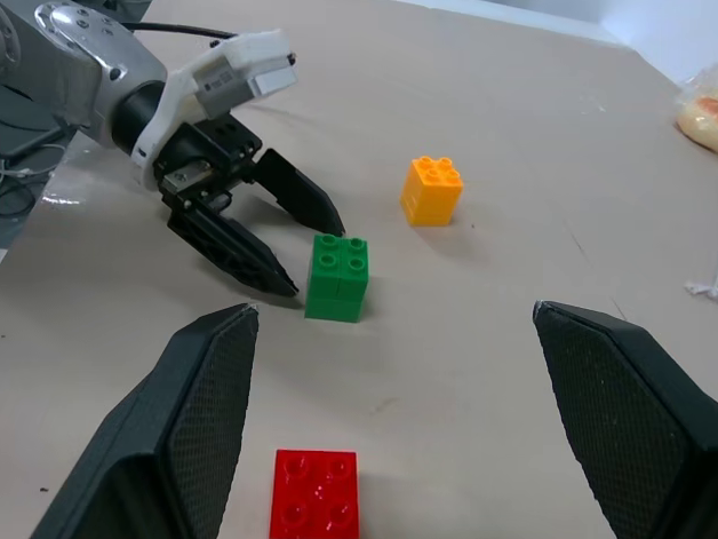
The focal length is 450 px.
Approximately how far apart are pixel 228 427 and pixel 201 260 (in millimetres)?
204

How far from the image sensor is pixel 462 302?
0.288m

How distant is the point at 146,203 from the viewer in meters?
0.288

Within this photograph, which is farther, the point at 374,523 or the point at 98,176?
the point at 98,176

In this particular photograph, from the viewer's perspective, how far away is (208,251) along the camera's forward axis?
245mm

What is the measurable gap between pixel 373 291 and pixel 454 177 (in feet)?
0.337

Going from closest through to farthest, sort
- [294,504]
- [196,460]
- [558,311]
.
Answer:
1. [196,460]
2. [558,311]
3. [294,504]

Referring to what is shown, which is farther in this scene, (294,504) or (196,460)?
(294,504)

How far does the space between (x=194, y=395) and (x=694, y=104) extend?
0.708 meters

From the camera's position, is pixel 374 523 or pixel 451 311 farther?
pixel 451 311

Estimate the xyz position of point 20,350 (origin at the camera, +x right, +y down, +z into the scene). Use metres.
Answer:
(-0.159, 0.038, 0.207)

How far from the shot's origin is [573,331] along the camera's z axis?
8.5cm

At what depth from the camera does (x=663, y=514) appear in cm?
6.4

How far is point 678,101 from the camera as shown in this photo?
1.973 ft

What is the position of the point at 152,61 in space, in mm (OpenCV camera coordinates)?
(-117, -119, 253)

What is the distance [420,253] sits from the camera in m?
0.310

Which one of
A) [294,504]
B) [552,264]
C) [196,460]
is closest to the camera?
[196,460]

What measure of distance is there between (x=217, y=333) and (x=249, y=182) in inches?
9.16

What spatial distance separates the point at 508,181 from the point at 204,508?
1.264ft

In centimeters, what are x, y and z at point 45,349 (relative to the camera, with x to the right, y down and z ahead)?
(-14.9, 3.8, 21.1)

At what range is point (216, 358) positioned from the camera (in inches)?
2.93

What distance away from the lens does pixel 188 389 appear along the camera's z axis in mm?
65

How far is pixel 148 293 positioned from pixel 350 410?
0.126m
